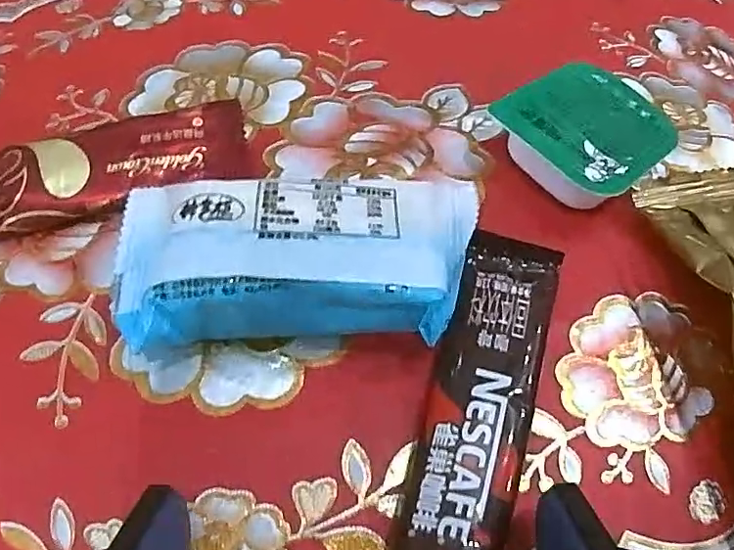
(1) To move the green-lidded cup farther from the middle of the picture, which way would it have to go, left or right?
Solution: right
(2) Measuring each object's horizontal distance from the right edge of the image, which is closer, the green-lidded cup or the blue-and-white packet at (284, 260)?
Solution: the green-lidded cup
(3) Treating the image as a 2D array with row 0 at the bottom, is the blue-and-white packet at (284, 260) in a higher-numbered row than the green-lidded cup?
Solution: no
